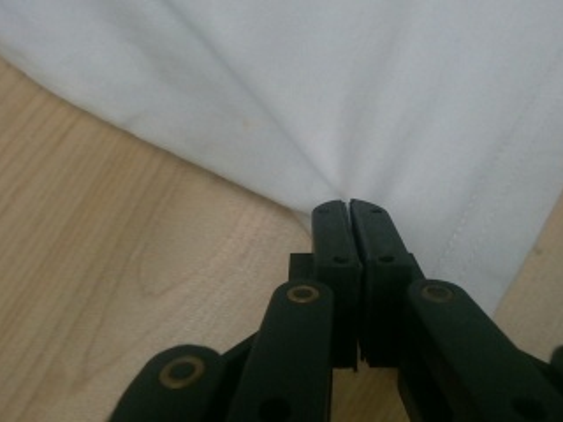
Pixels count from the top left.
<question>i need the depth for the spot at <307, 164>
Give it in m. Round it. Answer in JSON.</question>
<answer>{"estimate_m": 0.10}</answer>
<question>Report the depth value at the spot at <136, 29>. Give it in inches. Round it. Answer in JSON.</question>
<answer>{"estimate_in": 5}</answer>
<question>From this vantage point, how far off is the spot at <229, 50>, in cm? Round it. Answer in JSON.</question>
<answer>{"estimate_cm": 13}</answer>
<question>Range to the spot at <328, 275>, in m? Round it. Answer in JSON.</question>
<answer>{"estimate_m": 0.08}</answer>
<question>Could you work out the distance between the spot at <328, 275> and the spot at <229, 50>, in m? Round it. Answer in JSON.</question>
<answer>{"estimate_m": 0.09}</answer>
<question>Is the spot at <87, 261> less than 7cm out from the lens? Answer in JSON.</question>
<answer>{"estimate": false}</answer>
